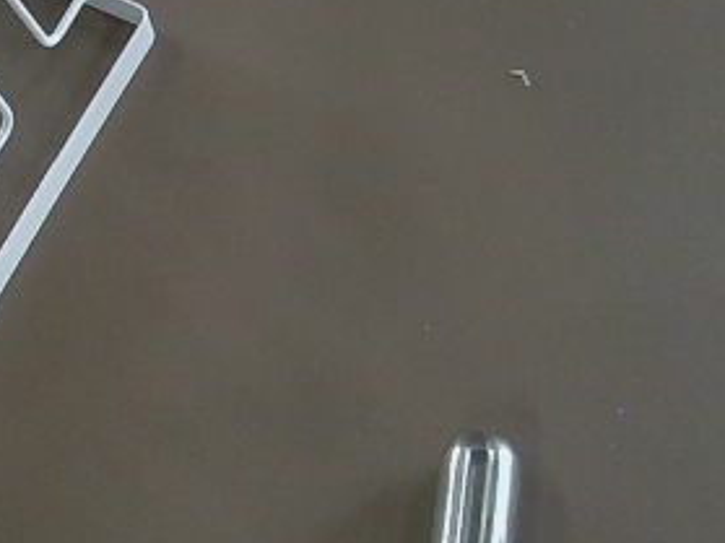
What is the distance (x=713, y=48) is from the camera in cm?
42.0

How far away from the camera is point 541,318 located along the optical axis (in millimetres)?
388

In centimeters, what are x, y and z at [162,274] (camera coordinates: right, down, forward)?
(-6.6, 0.1, 39.4)

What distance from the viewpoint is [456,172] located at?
405mm

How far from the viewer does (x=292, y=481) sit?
0.371m

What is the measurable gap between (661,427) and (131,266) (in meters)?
0.174

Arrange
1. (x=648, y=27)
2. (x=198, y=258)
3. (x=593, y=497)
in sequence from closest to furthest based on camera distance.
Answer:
(x=593, y=497) → (x=198, y=258) → (x=648, y=27)

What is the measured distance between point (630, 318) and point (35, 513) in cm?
19.5

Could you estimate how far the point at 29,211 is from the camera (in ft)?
1.287

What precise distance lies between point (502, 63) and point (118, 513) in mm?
197

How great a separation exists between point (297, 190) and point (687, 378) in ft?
0.445

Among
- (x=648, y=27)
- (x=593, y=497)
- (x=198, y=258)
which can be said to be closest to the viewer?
(x=593, y=497)

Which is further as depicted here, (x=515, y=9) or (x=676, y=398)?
(x=515, y=9)

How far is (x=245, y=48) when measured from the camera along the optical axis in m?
0.423

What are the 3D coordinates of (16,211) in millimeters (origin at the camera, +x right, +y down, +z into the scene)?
(-117, -20, 401)

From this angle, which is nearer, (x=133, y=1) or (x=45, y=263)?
(x=45, y=263)

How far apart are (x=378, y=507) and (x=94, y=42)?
0.624ft

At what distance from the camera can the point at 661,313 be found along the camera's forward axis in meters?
0.388

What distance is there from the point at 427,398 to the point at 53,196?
142 millimetres

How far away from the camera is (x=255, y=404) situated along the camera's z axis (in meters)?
0.379

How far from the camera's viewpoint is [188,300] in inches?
15.39

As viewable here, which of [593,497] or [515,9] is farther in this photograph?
[515,9]

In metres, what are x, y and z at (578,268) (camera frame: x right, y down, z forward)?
(0.068, -0.001, 0.393)
